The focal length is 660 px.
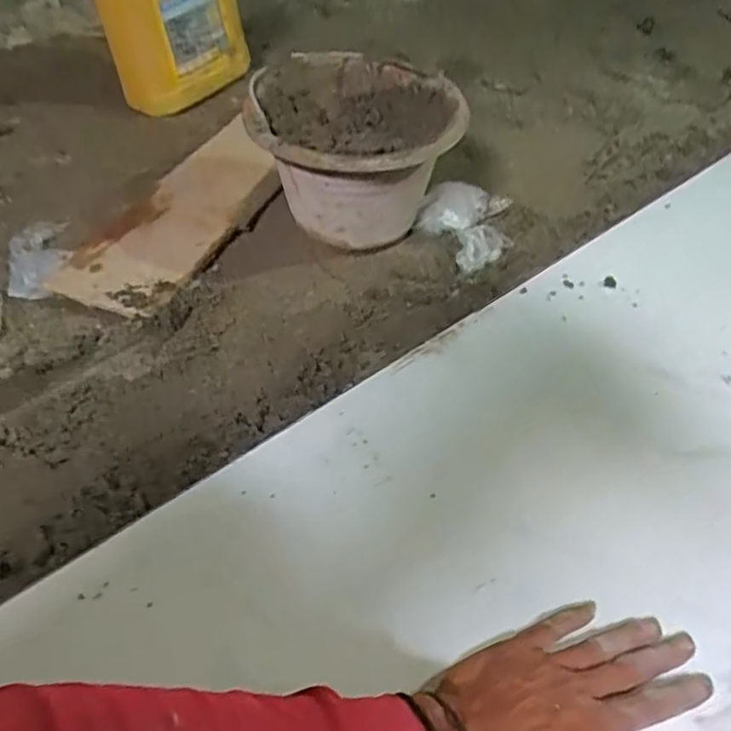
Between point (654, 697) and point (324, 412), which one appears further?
point (324, 412)

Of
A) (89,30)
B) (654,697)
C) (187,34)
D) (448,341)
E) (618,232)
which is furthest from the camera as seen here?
(89,30)

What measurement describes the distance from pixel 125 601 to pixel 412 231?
56.6cm

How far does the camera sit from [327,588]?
466mm

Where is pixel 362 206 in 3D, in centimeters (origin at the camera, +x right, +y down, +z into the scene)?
(-0.3, -17.9, 74.3)

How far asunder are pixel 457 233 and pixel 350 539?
479 millimetres

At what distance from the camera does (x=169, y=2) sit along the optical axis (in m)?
0.994

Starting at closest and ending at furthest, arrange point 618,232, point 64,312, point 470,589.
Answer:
1. point 470,589
2. point 64,312
3. point 618,232

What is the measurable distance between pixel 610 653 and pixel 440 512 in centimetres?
15.3

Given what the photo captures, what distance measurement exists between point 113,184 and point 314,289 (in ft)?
1.390

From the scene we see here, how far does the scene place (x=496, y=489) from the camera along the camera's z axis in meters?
0.532

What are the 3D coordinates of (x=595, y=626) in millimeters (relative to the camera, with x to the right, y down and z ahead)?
(160, 181, 460)

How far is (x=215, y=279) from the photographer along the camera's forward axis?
0.779 m

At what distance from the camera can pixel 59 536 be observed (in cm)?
50.0

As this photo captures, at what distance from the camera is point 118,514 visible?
51.9cm

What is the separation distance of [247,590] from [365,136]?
445mm

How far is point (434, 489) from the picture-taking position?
1.750ft

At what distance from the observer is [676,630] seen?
46.2 centimetres

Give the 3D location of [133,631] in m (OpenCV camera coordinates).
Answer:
(-0.156, 0.179, 0.446)

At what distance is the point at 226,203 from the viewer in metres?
0.890

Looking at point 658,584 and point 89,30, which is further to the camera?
point 89,30

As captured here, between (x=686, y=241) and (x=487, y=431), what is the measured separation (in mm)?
449

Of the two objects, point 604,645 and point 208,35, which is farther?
point 208,35
